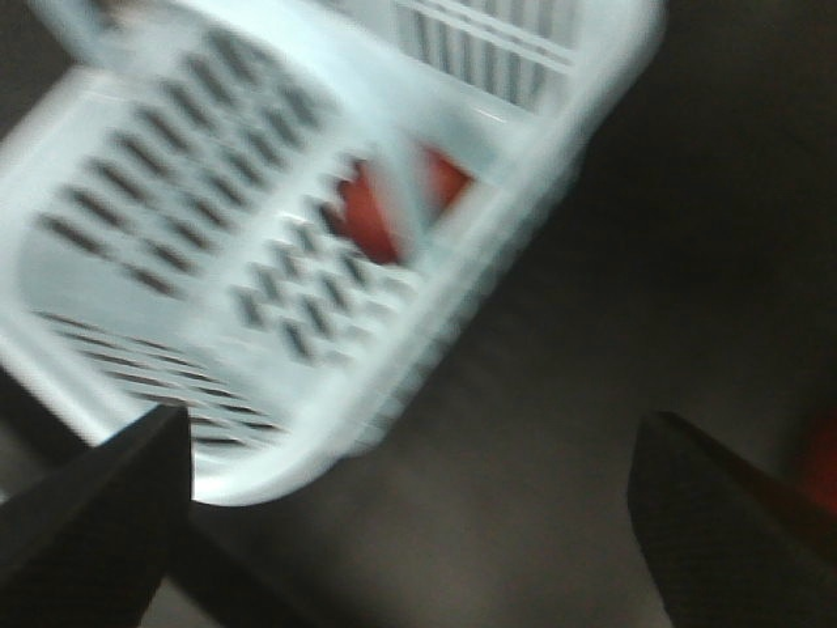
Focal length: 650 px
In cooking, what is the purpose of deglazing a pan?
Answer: To loosen browned bits for a sauce
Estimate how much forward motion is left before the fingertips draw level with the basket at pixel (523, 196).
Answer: 0.144 m
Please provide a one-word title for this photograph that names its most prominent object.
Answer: Basket
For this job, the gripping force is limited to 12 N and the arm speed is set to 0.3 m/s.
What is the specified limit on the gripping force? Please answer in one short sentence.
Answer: The gripping force is limited to 12 N.
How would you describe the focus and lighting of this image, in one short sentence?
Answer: The image is blurry and dimly lit, with dark surroundings.
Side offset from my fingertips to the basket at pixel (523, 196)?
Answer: right: 0.042 m
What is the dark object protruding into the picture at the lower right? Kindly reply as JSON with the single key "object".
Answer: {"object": "gripper finger"}
